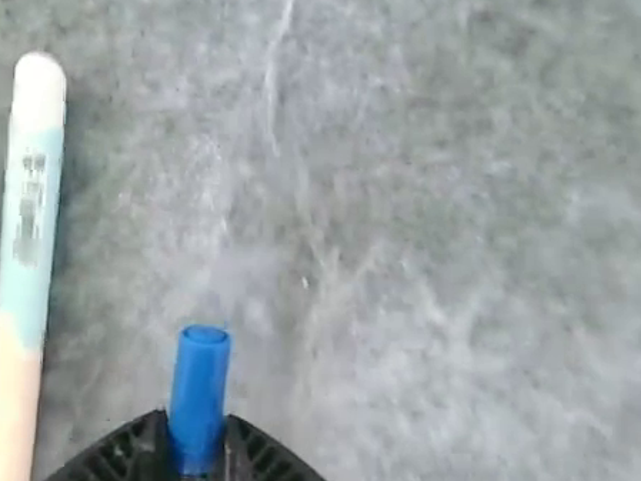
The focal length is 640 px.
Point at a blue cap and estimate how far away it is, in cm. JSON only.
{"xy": [197, 380], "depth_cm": 12.4}
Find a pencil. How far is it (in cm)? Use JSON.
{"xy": [26, 260], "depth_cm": 15.7}
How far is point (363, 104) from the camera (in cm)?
15.5
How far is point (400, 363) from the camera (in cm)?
17.3
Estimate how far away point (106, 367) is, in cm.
17.8
